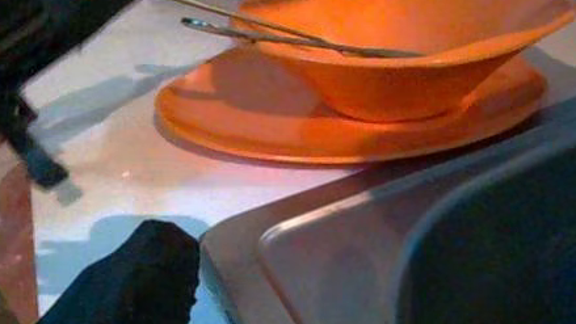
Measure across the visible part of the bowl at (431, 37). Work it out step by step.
Real size ≈ 14.0 cm
Opposite edges: (266, 54), (563, 25)
Apparent size = √((563 − 266)² + (54 − 25)²) = 298 px
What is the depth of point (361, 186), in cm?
26.1
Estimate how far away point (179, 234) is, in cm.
9.4
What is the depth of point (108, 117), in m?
0.36
